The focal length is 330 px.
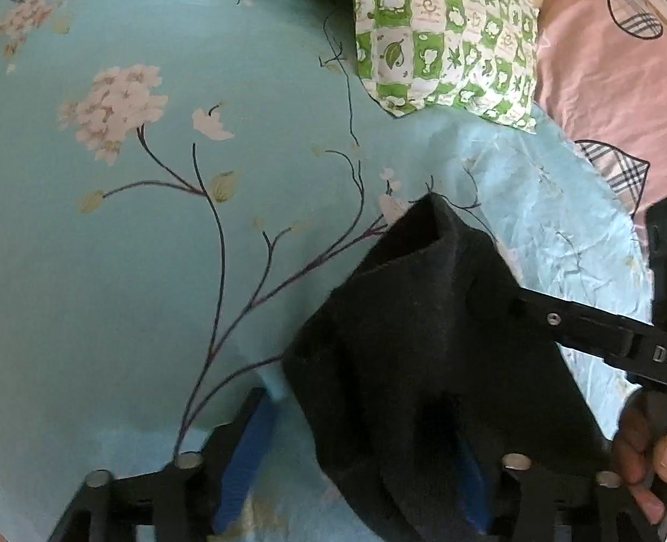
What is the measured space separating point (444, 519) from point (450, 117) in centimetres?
34.1

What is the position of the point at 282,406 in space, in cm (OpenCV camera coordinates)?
(-1.8, 4.6, 10.7)

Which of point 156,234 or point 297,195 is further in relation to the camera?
point 297,195

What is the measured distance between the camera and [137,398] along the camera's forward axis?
0.086 metres

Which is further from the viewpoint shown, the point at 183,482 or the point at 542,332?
the point at 542,332

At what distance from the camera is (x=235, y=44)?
0.624 ft

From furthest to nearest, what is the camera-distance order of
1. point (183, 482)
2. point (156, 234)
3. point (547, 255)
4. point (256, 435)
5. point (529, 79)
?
point (529, 79)
point (547, 255)
point (156, 234)
point (256, 435)
point (183, 482)

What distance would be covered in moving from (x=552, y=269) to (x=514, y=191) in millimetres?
89

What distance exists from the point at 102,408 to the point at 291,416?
0.215ft

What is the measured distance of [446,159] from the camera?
0.253 meters

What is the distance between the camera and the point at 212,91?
0.527 feet

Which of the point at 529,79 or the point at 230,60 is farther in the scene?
the point at 529,79

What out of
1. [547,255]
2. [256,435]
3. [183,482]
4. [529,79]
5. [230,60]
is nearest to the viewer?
[183,482]

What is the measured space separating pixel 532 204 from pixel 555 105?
297mm

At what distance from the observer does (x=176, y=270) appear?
0.364ft

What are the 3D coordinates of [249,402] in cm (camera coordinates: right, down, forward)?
(-2.7, 4.1, 9.8)

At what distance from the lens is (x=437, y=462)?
0.295ft

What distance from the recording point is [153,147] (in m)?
0.127

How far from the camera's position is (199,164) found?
13.6 cm

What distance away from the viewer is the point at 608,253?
1.251ft

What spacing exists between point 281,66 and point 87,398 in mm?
228

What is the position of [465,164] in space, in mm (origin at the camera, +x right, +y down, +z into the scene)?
(114, -96, 267)

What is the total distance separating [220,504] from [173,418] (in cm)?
3.7
